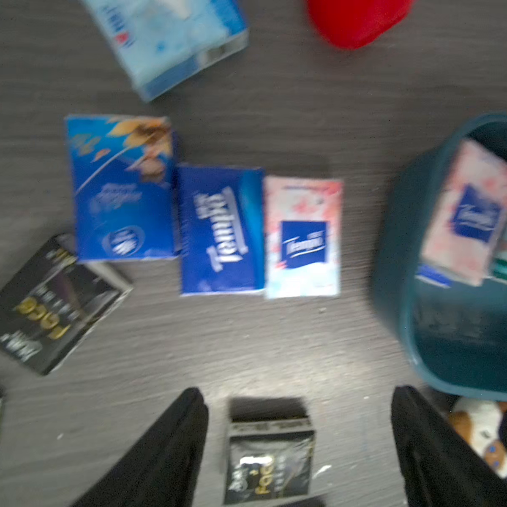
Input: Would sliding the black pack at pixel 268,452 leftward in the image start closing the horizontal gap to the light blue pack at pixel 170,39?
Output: yes
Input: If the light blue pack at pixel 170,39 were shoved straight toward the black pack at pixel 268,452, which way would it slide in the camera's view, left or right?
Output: right
